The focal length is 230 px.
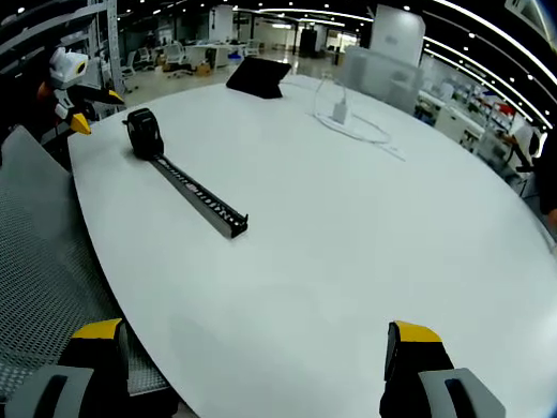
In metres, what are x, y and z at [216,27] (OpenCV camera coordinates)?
(-1.291, -4.187, 3.826)

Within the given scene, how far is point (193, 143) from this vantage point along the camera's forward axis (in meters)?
0.394

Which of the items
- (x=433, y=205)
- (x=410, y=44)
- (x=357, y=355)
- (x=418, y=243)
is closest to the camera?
(x=357, y=355)

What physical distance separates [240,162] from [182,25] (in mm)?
6060

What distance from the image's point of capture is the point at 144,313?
0.561 ft

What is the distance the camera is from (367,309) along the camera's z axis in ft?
0.681

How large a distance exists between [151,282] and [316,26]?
659.2 cm

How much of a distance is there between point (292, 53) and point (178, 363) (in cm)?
622.6

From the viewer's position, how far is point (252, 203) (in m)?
0.296

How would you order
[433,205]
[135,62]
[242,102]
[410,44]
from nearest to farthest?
[433,205], [242,102], [410,44], [135,62]

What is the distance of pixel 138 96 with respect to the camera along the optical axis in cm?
247.7

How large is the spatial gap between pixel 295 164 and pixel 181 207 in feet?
0.637

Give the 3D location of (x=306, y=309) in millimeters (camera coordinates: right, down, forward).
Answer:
(29, 96, 203)

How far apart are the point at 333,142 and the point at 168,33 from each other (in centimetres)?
593.3

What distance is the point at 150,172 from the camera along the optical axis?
0.324m

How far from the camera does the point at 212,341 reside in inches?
6.60

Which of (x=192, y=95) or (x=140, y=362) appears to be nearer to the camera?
(x=140, y=362)

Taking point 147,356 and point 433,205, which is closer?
point 147,356

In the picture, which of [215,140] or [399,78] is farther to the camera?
[399,78]

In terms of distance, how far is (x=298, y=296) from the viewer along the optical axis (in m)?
0.212

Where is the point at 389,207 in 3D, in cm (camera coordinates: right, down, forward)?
(17.5, -0.3, 32.7)

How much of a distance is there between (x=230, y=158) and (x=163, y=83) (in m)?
3.757

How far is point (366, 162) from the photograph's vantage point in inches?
16.26
